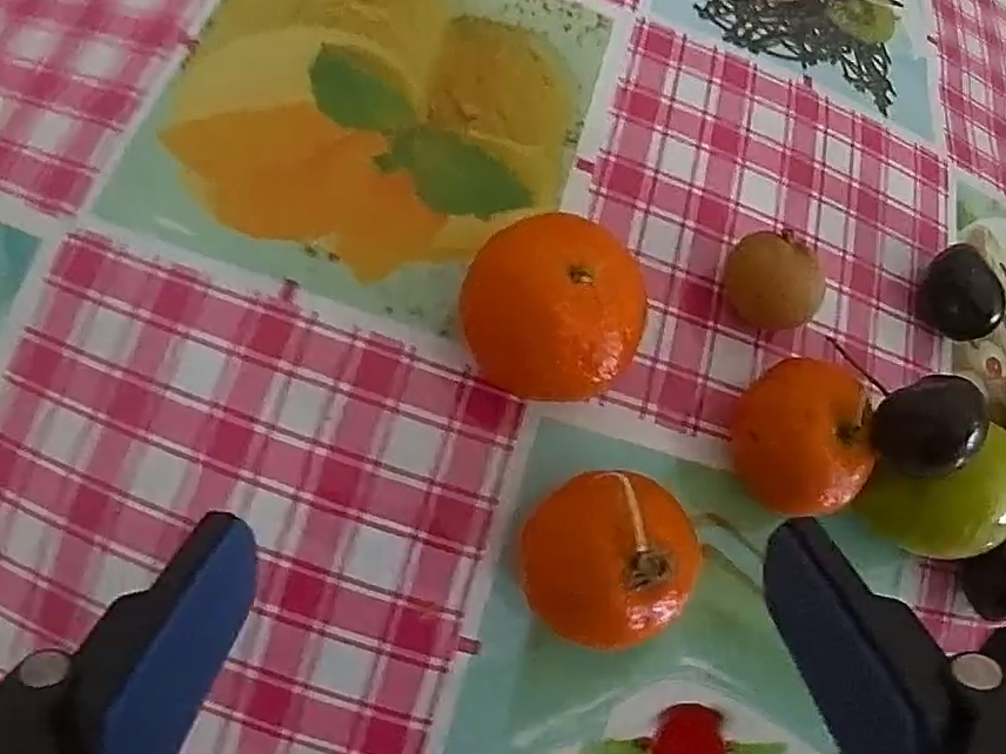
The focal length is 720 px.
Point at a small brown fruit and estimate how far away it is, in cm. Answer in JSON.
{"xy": [771, 274], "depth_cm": 16.9}
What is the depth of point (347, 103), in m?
0.184
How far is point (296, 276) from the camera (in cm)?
16.7
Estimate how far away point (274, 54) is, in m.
0.185
